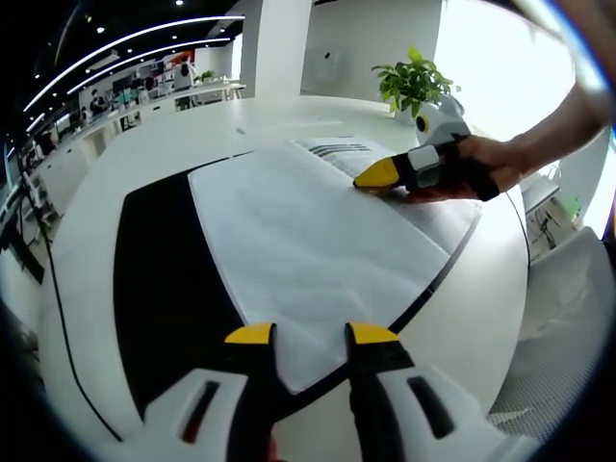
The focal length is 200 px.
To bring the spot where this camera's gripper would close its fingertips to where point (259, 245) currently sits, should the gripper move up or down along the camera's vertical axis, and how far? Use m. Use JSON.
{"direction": "up", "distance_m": 0.046}

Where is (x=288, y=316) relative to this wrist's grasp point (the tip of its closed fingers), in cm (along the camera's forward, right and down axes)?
(1.5, -1.9, 0.0)

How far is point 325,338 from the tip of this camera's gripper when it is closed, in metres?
0.015

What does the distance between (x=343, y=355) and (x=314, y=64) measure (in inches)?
147.62

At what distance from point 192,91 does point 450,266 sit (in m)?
2.708

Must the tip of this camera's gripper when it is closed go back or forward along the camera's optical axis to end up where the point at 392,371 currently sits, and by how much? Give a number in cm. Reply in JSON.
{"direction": "back", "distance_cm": 5.4}

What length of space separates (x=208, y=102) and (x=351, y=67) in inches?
109.41

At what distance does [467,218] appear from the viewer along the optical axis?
0.228m

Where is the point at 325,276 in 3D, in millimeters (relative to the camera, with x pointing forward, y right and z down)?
(155, 12, 35)

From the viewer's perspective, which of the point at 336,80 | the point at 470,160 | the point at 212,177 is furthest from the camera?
the point at 336,80

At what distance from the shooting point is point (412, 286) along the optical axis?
6.00 inches

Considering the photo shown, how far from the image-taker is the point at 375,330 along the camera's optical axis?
97 millimetres

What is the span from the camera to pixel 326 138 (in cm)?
36.7

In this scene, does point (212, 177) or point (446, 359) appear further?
point (212, 177)

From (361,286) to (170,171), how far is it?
31.8 cm

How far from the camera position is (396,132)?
0.557 metres

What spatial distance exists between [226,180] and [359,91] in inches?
116.77

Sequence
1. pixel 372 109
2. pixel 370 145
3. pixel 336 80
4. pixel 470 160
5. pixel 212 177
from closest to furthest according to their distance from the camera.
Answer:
pixel 470 160
pixel 212 177
pixel 370 145
pixel 372 109
pixel 336 80

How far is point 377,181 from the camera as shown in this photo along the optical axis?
20.6cm

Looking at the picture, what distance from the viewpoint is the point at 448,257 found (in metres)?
0.176

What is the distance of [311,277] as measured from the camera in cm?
15.4

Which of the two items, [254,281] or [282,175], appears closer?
[254,281]

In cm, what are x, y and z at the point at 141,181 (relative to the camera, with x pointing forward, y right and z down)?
(23.9, -27.6, -8.2)

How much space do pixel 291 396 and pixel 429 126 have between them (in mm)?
308

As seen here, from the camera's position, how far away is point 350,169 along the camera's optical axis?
27.1 centimetres

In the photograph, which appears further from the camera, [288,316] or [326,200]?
[326,200]

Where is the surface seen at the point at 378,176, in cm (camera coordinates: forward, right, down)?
(20.4, 7.3, -5.9)
